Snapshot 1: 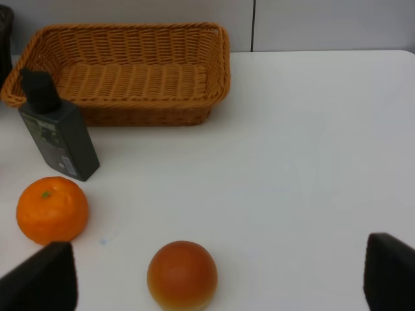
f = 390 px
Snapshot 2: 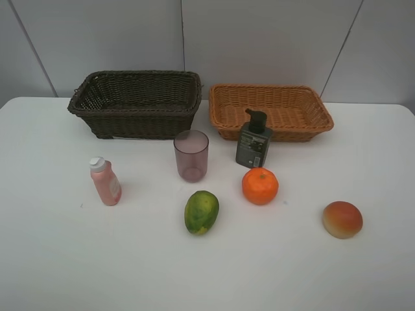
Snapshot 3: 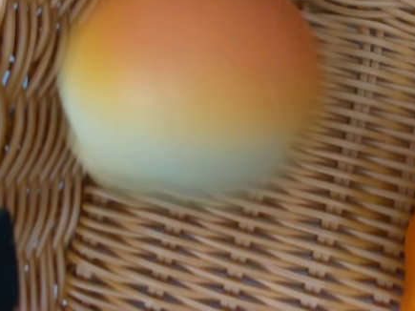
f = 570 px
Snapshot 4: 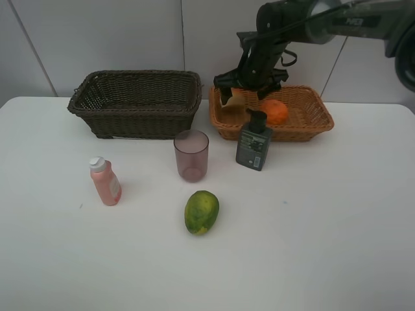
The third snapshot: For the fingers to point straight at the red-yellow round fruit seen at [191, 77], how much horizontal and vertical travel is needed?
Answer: 0.9cm left, 1.9cm up.
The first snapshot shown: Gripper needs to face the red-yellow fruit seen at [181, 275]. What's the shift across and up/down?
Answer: 2.6cm left, 15.5cm down.
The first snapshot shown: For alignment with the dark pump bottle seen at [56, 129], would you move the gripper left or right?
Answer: Left.
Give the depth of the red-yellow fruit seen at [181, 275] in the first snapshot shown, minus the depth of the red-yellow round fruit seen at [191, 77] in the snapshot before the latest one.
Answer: 19.9cm.
